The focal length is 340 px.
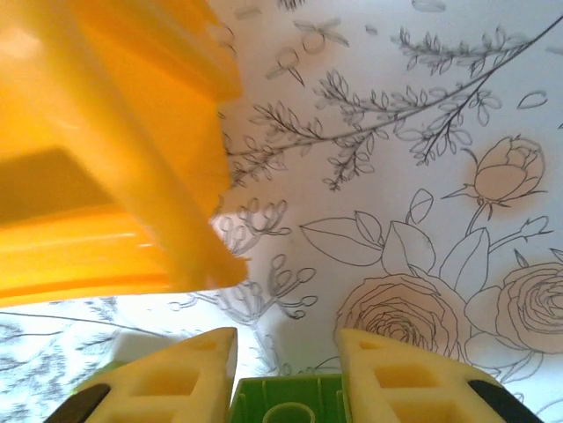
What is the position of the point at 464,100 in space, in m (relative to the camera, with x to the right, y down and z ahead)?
(0.051, -0.031, 0.095)

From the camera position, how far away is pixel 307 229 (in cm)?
10.8

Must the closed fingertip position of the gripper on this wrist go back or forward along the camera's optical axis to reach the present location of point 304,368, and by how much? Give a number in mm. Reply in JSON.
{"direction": "forward", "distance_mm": 18}

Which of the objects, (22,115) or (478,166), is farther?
(22,115)

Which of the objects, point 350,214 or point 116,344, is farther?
point 116,344

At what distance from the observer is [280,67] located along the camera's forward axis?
106mm

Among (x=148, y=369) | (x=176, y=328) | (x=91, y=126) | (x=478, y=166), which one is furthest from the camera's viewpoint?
(x=176, y=328)

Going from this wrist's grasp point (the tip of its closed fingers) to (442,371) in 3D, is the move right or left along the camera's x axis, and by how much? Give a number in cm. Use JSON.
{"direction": "right", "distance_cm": 2.9}

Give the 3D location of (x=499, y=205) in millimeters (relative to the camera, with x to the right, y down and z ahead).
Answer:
(60, -2, 96)

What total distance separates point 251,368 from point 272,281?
0.03 metres

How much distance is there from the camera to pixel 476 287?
0.323ft

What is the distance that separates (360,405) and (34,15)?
0.07 metres

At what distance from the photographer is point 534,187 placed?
9.3 cm

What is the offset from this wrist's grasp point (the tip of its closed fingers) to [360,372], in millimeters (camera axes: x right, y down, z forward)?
(14, -4, -27)

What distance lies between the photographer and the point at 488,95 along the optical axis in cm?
9.4

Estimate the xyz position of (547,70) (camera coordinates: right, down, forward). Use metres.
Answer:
(0.070, -0.038, 0.091)

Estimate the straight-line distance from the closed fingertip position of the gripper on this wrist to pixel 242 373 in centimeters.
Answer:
3.4

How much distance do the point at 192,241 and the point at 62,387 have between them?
0.12 m

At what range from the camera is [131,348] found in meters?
0.12

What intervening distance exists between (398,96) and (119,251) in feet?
0.28

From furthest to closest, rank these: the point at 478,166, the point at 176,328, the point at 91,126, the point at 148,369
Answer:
the point at 176,328 → the point at 478,166 → the point at 148,369 → the point at 91,126

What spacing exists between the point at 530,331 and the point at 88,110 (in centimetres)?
11.8

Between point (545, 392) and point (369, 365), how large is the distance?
0.219ft

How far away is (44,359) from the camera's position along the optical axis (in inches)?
5.29

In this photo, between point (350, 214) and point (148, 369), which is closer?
point (148, 369)

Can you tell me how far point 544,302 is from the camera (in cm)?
9.5

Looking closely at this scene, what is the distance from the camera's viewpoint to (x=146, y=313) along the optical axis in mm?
123
